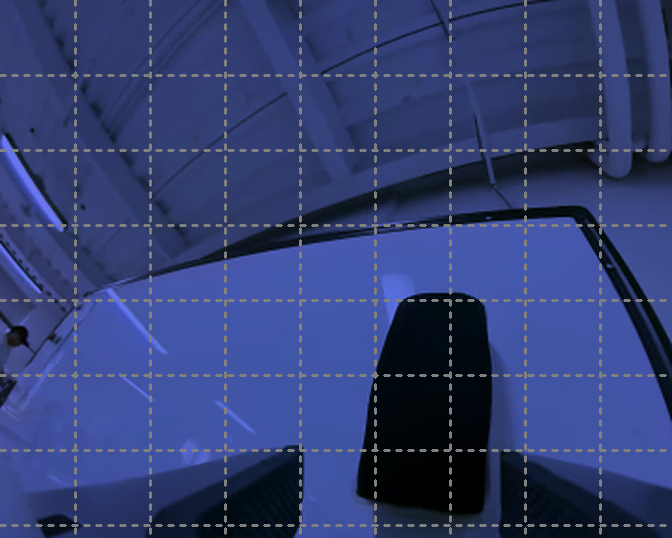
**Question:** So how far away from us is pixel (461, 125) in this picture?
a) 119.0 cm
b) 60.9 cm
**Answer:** a)

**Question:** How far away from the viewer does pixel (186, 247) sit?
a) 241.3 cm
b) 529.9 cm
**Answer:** a)

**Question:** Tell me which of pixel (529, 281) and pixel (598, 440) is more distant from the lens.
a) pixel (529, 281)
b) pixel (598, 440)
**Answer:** a)

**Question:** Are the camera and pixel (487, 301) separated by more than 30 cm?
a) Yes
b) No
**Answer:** b)

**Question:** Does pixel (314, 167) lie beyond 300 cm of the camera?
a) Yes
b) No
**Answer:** b)

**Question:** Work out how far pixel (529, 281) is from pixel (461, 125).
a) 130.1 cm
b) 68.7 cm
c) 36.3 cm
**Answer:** a)

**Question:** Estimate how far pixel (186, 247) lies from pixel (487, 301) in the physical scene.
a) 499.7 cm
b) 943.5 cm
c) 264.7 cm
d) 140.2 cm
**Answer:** c)

